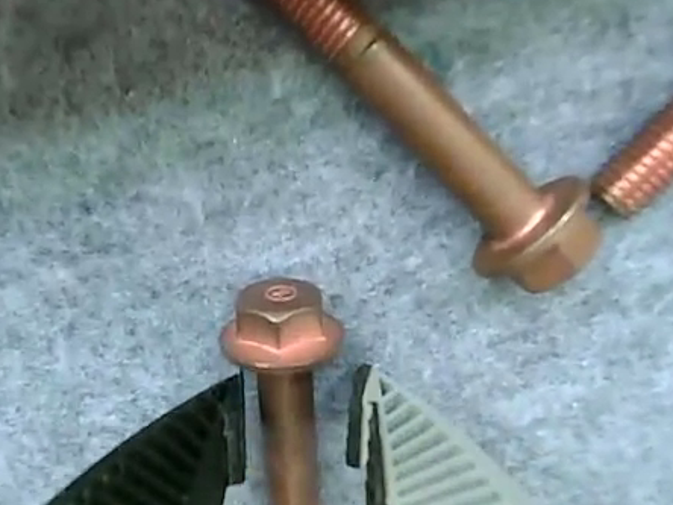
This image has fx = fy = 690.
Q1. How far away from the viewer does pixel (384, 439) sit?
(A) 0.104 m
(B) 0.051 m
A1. A

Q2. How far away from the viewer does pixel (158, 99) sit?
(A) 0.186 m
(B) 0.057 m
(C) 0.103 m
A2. C

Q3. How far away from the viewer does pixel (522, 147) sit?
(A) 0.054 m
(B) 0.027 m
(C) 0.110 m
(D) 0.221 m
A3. C

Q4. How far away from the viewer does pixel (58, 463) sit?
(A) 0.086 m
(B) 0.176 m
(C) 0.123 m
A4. C

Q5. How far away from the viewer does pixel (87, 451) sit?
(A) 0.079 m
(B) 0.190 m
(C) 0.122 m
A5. C

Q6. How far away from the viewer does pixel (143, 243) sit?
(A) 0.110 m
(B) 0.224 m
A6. A

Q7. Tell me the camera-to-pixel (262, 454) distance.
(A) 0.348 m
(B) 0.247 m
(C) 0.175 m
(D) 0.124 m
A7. D

